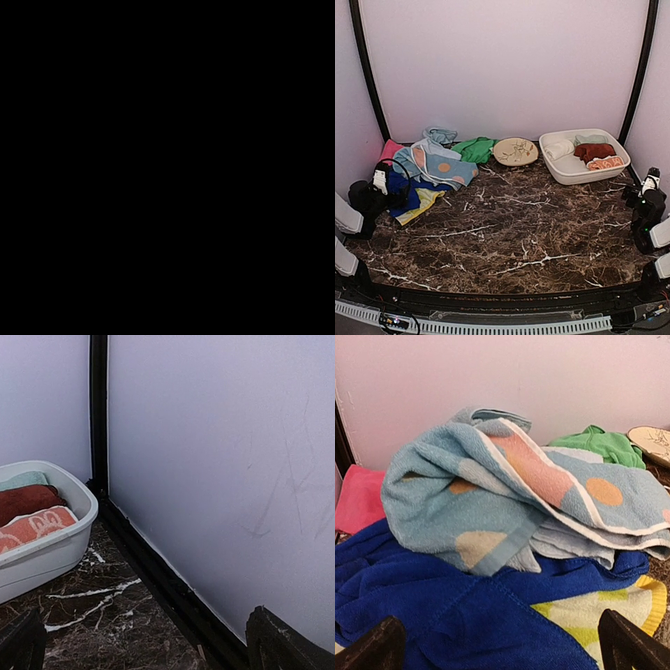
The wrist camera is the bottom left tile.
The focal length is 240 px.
In this image, the depth of the white tub at pixel (12, 572) is roughly 19.6 cm.
Between the point at (278, 366) and the point at (83, 527), the one more in the foreground is the point at (278, 366).
The point at (287, 469) and the point at (41, 365) differ in depth, and the closer of them is the point at (287, 469).
Comparing how far the point at (218, 505) and the point at (327, 372) are from the camera, the farther is the point at (218, 505).
The estimated depth of the point at (301, 583) from the camera is 18.9 cm.
